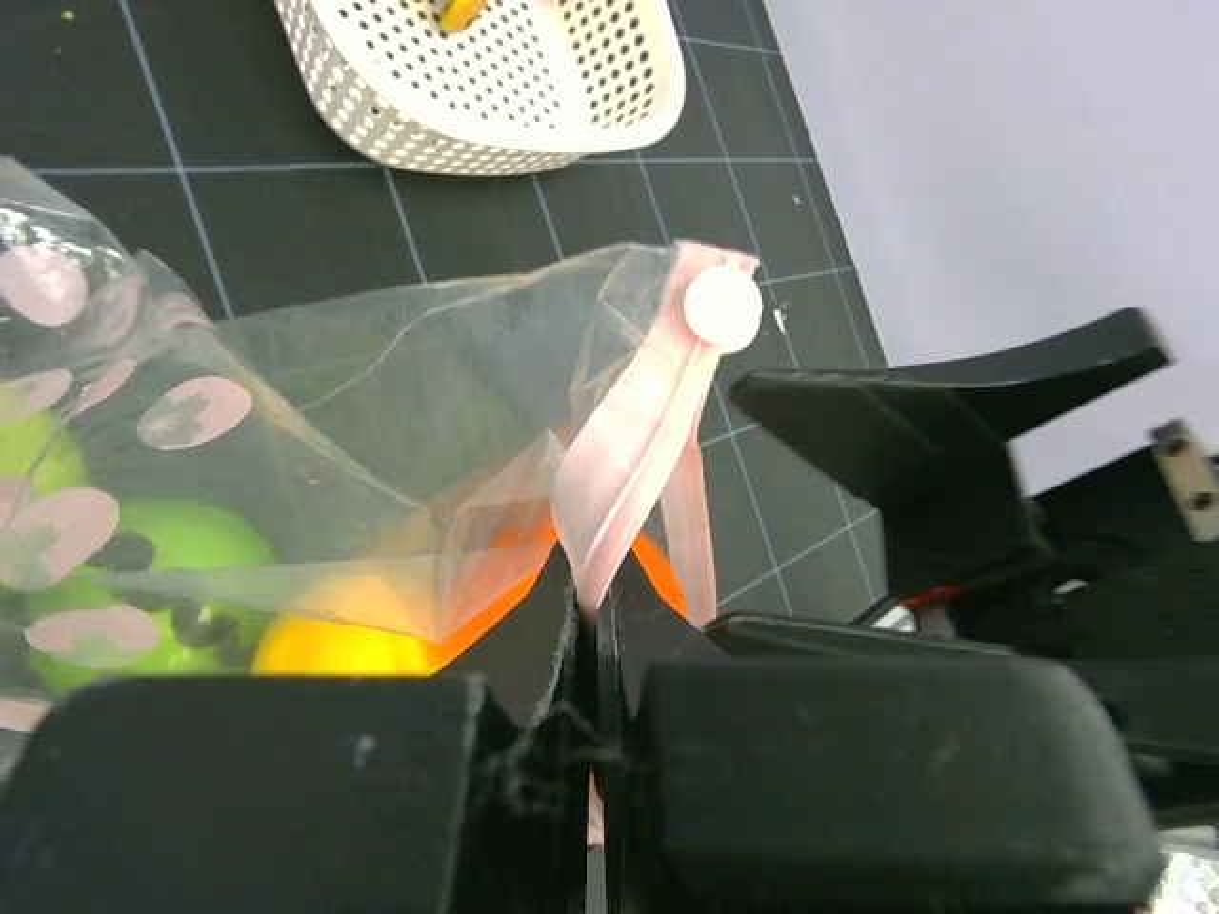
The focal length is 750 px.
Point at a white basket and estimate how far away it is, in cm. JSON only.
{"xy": [547, 84], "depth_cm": 51.1}
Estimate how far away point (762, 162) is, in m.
0.656
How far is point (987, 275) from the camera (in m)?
0.685
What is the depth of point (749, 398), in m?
0.238
